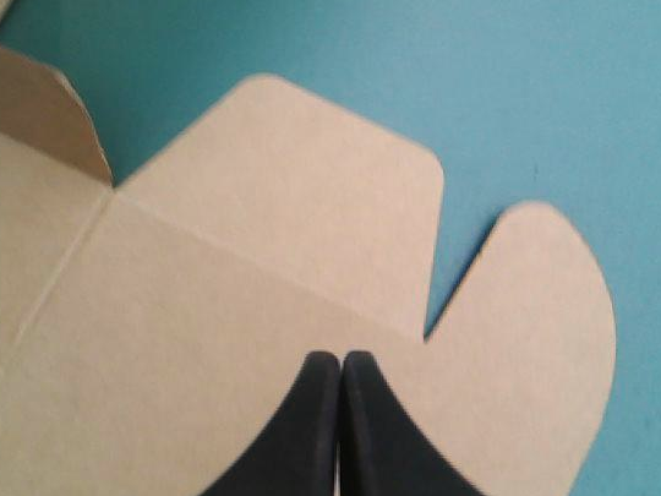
Seen from the camera, the rounded ear at (542, 303) lies at a depth of 325 mm.
Measured from the camera, pixel (399, 372) is 318 mm away.
The distance between the camera and pixel (80, 327) comes out to 310 mm.
Relative to the camera, pixel (408, 97) sits at a depth of 334 mm.
Looking through the camera, pixel (628, 0) is about 348 mm away.
